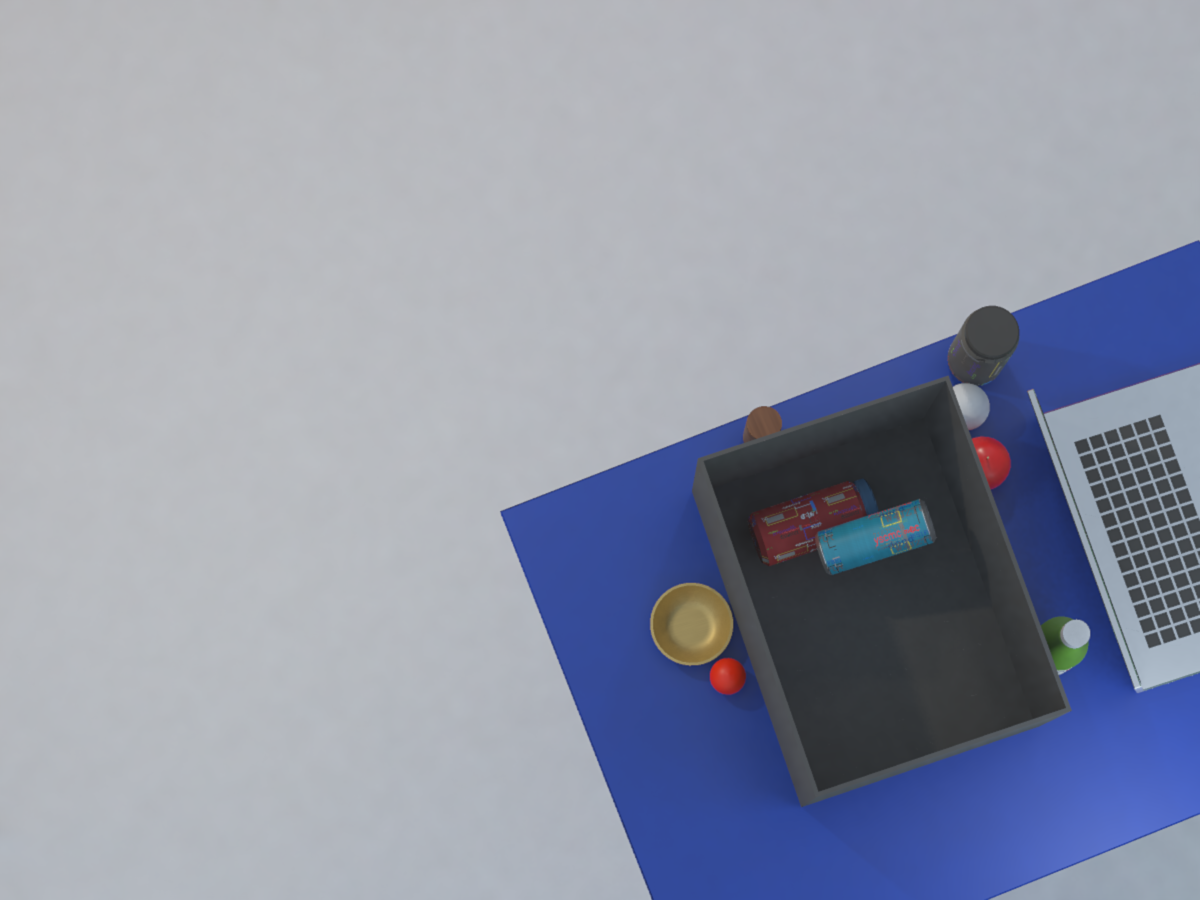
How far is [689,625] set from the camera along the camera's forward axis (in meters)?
3.107

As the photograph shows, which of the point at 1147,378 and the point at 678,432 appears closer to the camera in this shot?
the point at 1147,378

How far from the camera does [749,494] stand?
10.293 feet

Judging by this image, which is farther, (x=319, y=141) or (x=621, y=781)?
(x=319, y=141)

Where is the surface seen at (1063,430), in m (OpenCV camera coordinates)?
(0.561, -0.024, 3.141)

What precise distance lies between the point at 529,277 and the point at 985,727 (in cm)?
130.1

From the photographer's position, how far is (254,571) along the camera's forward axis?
400.4cm

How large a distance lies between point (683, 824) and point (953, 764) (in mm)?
328

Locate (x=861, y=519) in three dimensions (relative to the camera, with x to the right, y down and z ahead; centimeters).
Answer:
(30.5, 8.1, 303.3)

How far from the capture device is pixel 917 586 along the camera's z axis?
10.223 feet

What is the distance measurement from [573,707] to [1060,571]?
3.477 ft

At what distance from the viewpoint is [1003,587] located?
9.848ft

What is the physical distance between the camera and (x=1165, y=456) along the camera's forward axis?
3.134m

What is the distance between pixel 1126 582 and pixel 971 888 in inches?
16.11

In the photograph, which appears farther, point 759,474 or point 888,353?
point 888,353

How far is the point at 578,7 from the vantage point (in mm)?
4171

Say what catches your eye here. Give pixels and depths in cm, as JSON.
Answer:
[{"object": "cylinder", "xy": [761, 423], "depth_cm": 306.7}, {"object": "laptop", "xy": [1138, 514], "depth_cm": 312.1}]

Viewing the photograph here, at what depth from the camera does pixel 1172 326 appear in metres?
3.177
